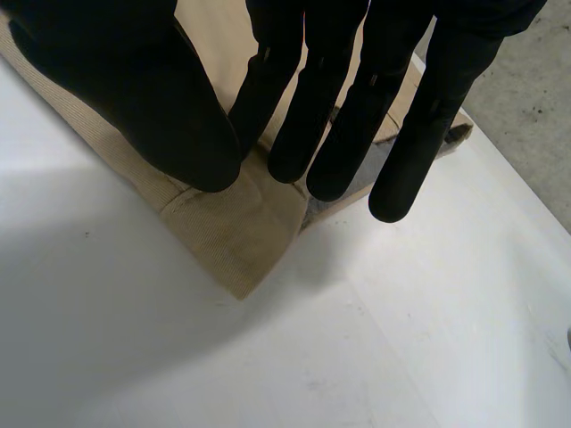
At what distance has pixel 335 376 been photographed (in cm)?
13.2

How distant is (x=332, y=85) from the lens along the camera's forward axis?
13.2 centimetres

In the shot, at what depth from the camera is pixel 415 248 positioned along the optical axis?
22.0 cm

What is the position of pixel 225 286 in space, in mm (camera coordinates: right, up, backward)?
(-21, -27, -127)

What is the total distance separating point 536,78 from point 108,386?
0.674 metres

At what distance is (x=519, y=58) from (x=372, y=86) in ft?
1.893

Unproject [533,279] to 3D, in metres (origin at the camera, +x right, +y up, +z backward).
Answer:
(0.226, -0.062, -0.314)

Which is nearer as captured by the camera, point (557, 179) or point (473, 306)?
point (473, 306)

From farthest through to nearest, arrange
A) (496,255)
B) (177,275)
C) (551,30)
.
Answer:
1. (551,30)
2. (496,255)
3. (177,275)

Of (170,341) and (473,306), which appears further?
(473,306)

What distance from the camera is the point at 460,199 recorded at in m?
0.321

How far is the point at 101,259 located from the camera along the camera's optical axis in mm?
107

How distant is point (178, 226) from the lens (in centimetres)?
12.8

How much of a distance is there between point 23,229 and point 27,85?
6.0 centimetres

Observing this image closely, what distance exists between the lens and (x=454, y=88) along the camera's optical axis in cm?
10.9

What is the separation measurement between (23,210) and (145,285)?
42 millimetres

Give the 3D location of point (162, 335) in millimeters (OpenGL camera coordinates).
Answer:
(-36, -37, -105)

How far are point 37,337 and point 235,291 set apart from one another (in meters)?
0.060

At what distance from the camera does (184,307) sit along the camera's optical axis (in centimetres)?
11.4

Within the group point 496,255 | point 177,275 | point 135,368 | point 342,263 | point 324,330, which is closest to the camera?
point 135,368

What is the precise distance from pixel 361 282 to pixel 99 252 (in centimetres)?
11.7

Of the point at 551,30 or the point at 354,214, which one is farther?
the point at 551,30

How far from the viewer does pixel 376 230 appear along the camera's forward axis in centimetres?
20.6
